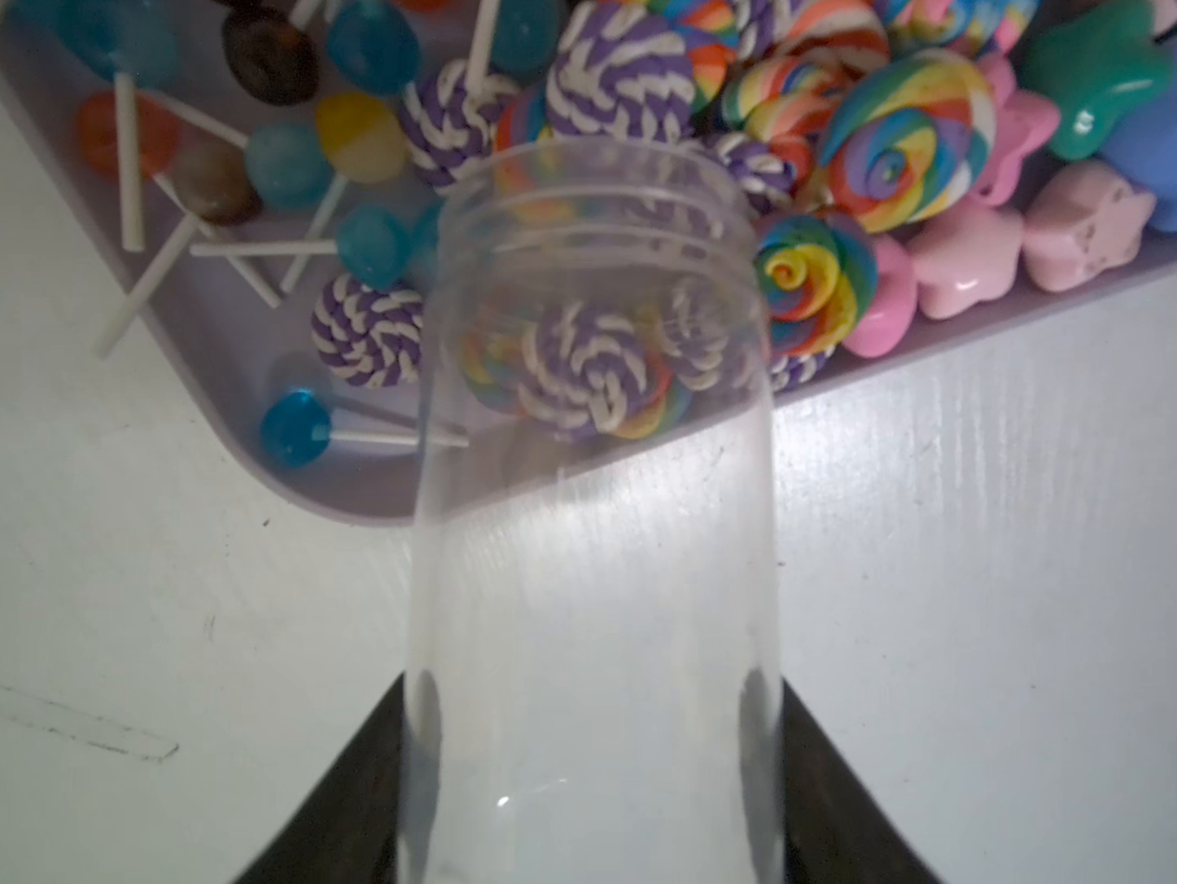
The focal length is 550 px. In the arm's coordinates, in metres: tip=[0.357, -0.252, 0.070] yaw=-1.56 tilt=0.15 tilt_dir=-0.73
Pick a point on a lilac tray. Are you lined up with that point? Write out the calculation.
Lilac tray: pixel (238, 349)
Where the gripper would land: (571, 518)
Gap right in the picture ≈ -0.073 m
Gap up in the picture ≈ 0.047 m
Picture right, in the arm's axes = (cos(yaw), sin(yaw)) = (cos(-1.56), sin(-1.56)) = (0.011, -1.000)
Picture up, in the arm's axes = (-sin(yaw), cos(yaw)) = (1.000, 0.011)
Move = gap right × picture right + gap up × picture up = -0.073 × (0.011, -1.000) + 0.047 × (1.000, 0.011) = (0.046, 0.074) m
Target = tip + move = (0.357, -0.252) + (0.046, 0.074) = (0.403, -0.178) m
Distance to move = √(0.046² + 0.074²) = 0.087 m
Lined up (within 0.02 m)? 0.087 ≥ 0.02, so no
